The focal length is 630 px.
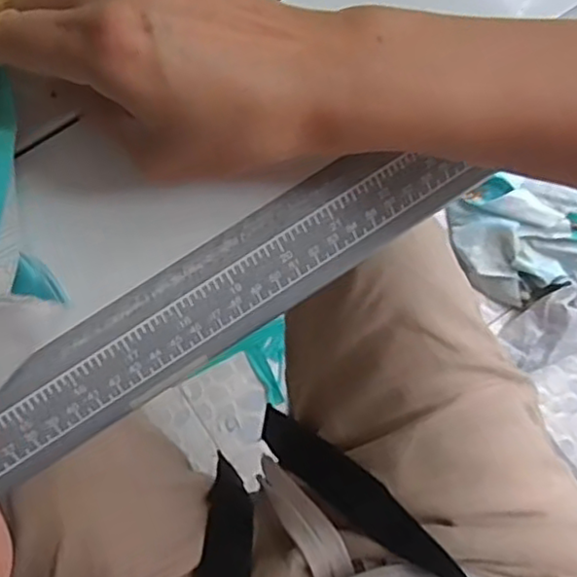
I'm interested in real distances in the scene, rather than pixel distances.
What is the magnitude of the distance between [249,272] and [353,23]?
10.8 centimetres

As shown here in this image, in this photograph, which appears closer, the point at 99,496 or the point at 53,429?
the point at 53,429

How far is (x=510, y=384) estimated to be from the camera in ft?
1.564

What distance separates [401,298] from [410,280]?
13 millimetres

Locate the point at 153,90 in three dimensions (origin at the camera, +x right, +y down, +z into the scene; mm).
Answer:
(-43, -64, 193)

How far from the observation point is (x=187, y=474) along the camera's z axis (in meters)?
0.495

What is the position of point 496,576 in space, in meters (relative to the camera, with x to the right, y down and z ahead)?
(0.116, 0.162, 0.433)

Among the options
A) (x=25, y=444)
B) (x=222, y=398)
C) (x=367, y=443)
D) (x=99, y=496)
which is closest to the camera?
(x=25, y=444)

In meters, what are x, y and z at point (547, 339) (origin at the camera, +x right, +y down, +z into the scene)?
(0.377, 0.063, 1.051)

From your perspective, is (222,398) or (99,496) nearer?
(99,496)

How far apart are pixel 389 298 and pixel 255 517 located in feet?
0.609

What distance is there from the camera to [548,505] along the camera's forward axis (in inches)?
18.43

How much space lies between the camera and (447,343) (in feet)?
1.483

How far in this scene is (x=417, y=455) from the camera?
1.477 feet

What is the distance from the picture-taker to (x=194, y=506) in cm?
47.1

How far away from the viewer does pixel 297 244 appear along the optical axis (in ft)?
0.895

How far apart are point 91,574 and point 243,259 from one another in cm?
25.6

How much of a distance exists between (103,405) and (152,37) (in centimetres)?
15.4

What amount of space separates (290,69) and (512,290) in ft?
2.974

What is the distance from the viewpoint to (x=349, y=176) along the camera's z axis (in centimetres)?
27.0

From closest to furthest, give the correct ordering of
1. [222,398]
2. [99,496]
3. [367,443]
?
[99,496] < [367,443] < [222,398]

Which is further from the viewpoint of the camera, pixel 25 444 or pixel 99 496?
pixel 99 496

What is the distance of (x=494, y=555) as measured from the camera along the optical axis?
44.0cm
